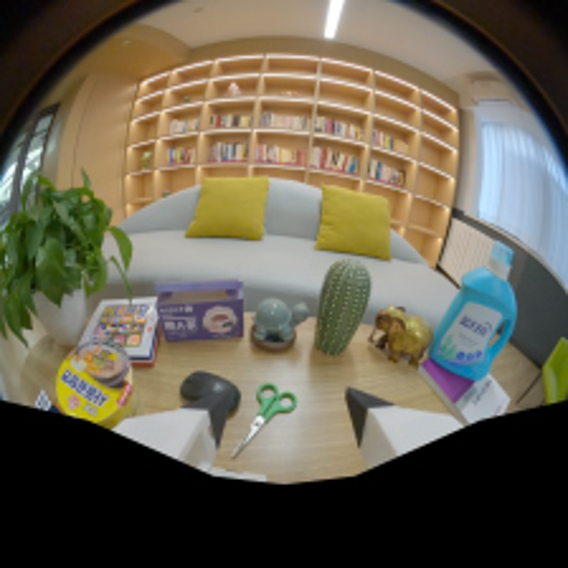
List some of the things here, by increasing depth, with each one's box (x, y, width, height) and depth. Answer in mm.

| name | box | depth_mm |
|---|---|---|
| black computer mouse | [180, 370, 61, 43] | 279 |
| green scissors | [231, 383, 66, 76] | 288 |
| green cactus | [314, 259, 56, 96] | 330 |
| gold elephant figurine | [368, 307, 66, 61] | 358 |
| purple box | [155, 279, 88, 63] | 364 |
| white book | [79, 297, 78, 66] | 368 |
| teal turtle figurine | [254, 297, 55, 45] | 376 |
| gray sofa | [119, 178, 337, 152] | 851 |
| yellow pillow | [314, 185, 76, 76] | 1061 |
| yellow pillow | [185, 178, 84, 63] | 1064 |

